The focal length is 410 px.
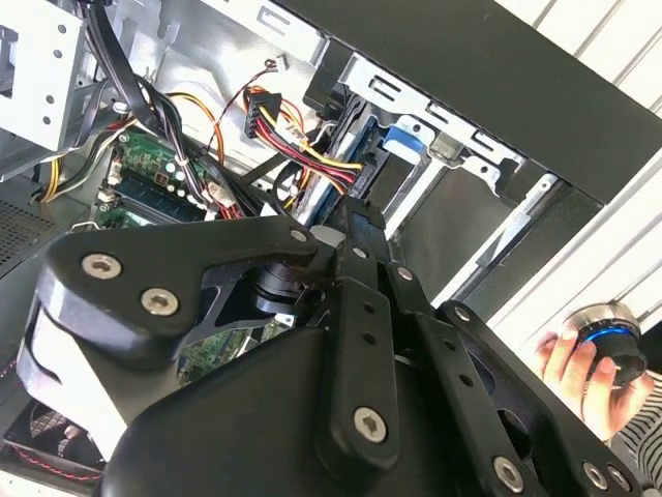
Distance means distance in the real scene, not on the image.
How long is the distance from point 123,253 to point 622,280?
45.3cm

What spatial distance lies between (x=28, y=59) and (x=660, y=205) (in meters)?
0.451

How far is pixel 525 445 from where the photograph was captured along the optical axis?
0.305 ft

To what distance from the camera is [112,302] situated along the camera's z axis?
0.065 m

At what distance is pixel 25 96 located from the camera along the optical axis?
0.565ft

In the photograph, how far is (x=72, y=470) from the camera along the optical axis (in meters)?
0.324

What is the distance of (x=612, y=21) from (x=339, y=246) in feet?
0.988

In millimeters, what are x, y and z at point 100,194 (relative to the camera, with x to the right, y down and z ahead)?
(-189, -44, 338)

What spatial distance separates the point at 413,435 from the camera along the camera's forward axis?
0.073 metres

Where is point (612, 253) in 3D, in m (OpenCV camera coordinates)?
(0.264, 0.006, 0.378)

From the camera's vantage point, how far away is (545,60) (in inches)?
5.62

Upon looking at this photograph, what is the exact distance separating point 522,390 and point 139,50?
27.7cm

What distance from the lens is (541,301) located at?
16.22 inches

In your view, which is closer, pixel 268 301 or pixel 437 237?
pixel 268 301

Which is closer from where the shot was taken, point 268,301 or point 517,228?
point 268,301

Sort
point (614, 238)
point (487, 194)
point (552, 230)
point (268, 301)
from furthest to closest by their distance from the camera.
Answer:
point (614, 238)
point (487, 194)
point (552, 230)
point (268, 301)

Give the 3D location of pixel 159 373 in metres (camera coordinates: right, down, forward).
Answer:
(-0.029, 0.022, 0.070)

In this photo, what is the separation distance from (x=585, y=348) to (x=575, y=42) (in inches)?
10.68

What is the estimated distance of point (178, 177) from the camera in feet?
1.106

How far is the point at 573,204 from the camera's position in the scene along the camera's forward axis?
0.169 metres

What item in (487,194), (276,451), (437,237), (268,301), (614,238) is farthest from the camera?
(614,238)

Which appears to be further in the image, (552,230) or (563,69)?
(552,230)

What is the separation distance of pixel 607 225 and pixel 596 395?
6.13 inches
